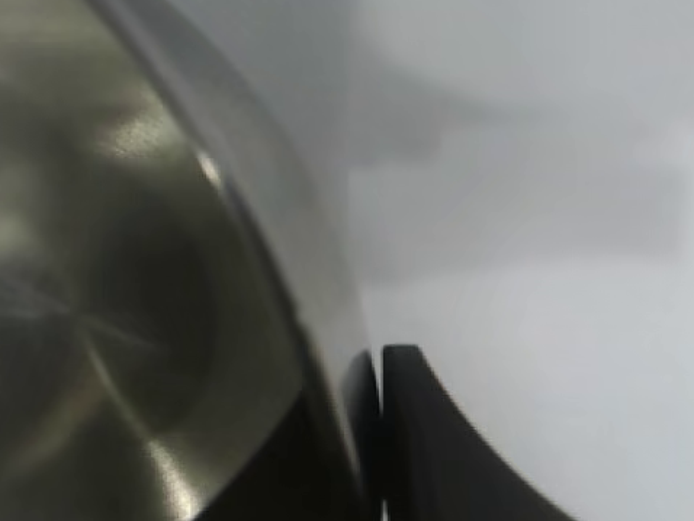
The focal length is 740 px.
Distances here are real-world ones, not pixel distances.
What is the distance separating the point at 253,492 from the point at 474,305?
0.139m

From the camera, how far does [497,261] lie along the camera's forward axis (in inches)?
8.15

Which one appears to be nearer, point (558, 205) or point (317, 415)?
point (317, 415)

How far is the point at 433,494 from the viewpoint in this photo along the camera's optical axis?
0.079m

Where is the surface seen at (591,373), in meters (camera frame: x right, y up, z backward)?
(0.066, -0.030, -0.203)

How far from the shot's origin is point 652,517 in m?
0.204

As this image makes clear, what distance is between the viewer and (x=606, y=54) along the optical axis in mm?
188

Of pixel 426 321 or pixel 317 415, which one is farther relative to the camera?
pixel 426 321

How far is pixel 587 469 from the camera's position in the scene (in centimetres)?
20.8

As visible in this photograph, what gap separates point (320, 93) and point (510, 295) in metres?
0.079

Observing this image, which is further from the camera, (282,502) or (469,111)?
(469,111)

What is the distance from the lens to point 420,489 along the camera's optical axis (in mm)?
79

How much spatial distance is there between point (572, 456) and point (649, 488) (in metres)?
0.020

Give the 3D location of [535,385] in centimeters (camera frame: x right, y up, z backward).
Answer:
(5.2, -3.4, -20.9)

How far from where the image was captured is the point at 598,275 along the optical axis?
0.198 meters

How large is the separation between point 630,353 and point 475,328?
0.041 metres

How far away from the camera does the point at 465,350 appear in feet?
0.702

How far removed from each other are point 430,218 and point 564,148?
1.62 inches

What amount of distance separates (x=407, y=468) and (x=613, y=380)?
13.3 cm

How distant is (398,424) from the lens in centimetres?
9.4

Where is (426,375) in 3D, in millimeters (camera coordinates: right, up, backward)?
(11, -16, -107)
